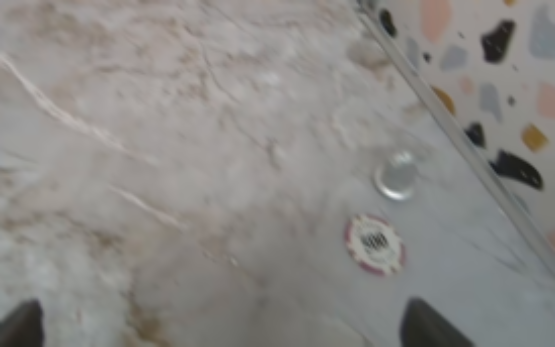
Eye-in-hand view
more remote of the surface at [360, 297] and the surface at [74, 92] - the surface at [74, 92]
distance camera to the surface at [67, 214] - 247 millimetres
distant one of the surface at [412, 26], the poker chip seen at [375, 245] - the surface at [412, 26]
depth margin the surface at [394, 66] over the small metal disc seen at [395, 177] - 121 millimetres
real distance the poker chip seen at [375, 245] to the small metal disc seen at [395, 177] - 47 millimetres
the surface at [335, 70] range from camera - 385 millimetres
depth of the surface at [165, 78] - 339 millimetres
